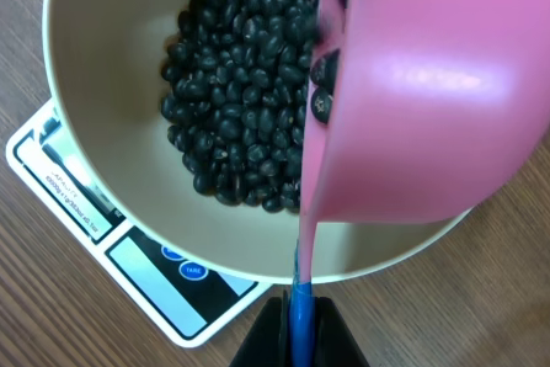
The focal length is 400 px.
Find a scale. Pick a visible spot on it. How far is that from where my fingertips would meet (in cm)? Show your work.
Where the fingertips would meet: at (300, 317), depth ~ 9.5 cm
Scale: at (191, 298), depth ~ 21.6 cm
Ahead = object depth - fingertip depth = 21.6 - 9.5 = 12.1 cm
Right of the fingertips ~ -5.9 cm
Down from the fingertips ~ 3.5 cm
Total distance = sqrt(ahead**2 + right**2 + down**2) = sqrt(12.1**2 + (-5.9)**2 + 3.5**2) = 13.9 cm
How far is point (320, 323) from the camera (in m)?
0.077
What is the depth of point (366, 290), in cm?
24.2
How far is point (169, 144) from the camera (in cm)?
18.2
